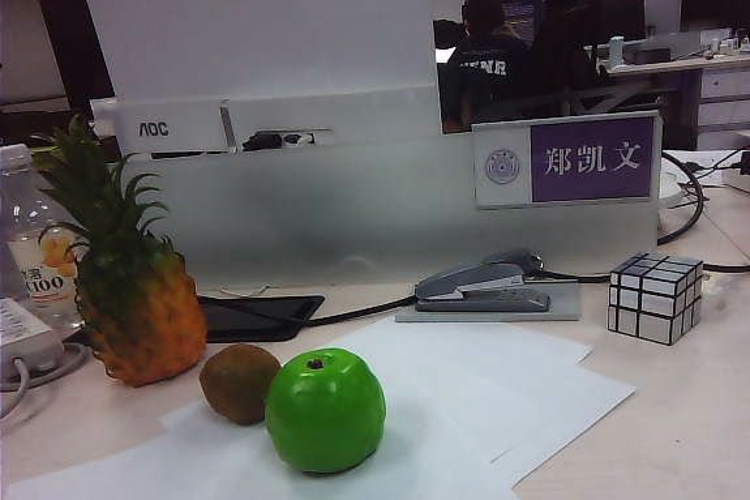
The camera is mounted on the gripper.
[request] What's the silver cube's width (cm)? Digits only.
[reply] 7.8
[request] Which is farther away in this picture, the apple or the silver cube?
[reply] silver cube
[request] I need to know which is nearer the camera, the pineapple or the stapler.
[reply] pineapple
